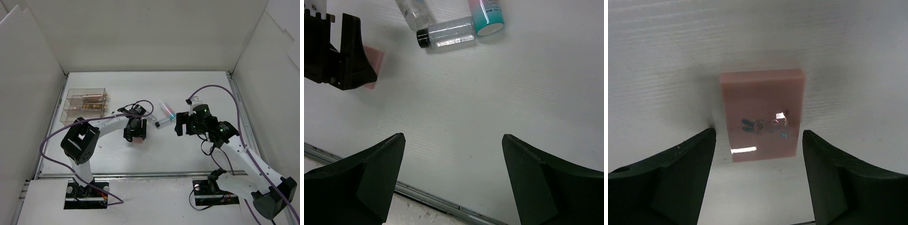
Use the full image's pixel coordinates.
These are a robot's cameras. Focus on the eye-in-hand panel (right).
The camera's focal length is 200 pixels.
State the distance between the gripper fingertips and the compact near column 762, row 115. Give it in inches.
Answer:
0.9 inches.
